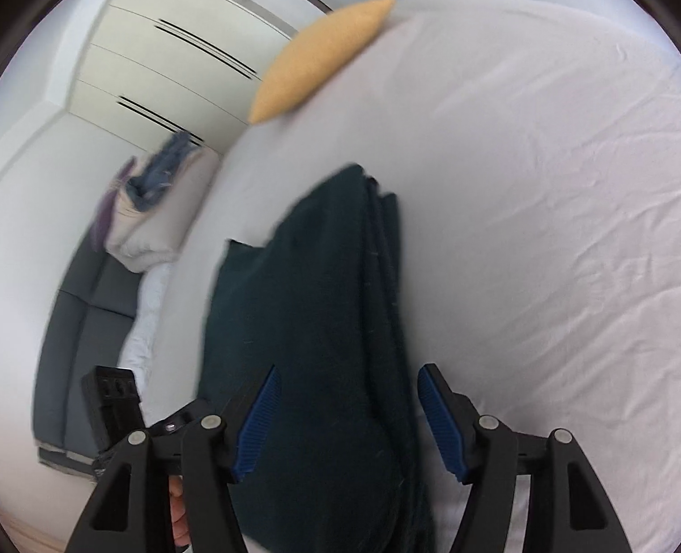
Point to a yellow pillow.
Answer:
(320, 58)

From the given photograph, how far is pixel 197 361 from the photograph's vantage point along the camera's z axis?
1.331 feet

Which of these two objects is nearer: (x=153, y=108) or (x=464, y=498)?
(x=464, y=498)

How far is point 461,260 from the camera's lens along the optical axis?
5.26 inches

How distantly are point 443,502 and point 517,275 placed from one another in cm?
10.8

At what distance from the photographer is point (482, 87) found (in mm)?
165

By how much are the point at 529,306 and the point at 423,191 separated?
0.350ft

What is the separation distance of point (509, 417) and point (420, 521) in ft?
0.202

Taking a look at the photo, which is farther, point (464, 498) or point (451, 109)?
point (451, 109)

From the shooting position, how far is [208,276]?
516 mm

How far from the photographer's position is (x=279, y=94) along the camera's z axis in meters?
0.487

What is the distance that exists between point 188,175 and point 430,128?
4.376ft

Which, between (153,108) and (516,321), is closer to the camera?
(516,321)

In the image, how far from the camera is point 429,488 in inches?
3.65

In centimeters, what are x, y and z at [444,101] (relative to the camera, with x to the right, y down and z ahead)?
(8.9, -15.5, 19.3)

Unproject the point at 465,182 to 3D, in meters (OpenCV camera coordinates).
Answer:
(0.076, -0.059, 0.150)

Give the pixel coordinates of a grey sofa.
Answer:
[82, 325]

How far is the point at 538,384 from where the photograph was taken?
82mm

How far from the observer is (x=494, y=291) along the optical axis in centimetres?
11.3
